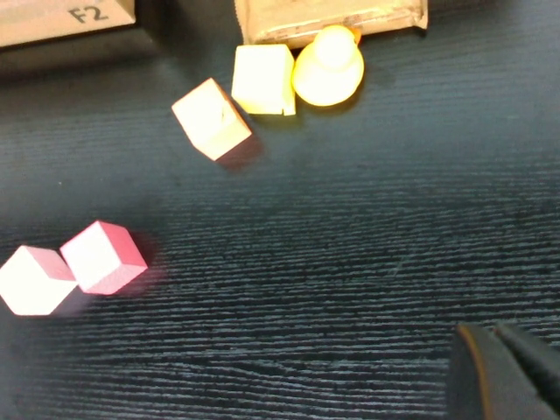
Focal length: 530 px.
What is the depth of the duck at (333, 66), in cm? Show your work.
True size ≈ 4.7 cm
Endpoints: (297, 57), (362, 74)
Size in pixels = √((362 − 297)² + (74 − 57)²) = 67 px
Depth = focal length × true size ÷ size in pixels = 530 × 4.7 ÷ 67 = 37.2 cm
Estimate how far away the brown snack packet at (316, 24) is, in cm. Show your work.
True size ≈ 13.5 cm
Endpoints: (240, 24), (427, 24)
Size in pixels = 427 − 240 = 187 px
Depth = focal length × true size ÷ size in pixels = 530 × 13.5 ÷ 187 = 38.3 cm
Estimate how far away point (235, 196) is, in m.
0.388
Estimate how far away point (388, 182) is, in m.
0.365
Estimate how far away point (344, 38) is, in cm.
35.0
